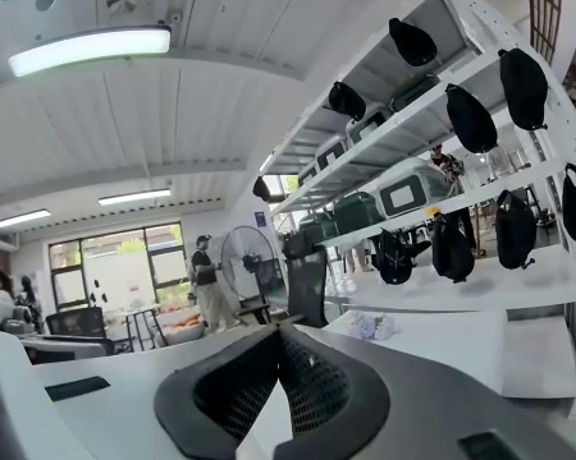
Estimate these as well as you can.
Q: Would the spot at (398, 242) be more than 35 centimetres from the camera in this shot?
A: yes
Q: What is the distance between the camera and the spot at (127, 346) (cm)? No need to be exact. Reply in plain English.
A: From the viewpoint of this photo, the spot at (127, 346) is 253 centimetres away.
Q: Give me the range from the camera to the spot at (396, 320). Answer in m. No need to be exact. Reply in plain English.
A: The camera is separated from the spot at (396, 320) by 0.64 metres.
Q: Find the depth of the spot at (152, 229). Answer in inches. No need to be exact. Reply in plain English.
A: Along the camera's viewing axis, the spot at (152, 229) is 157 inches out.
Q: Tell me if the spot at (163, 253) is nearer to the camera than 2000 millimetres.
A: no
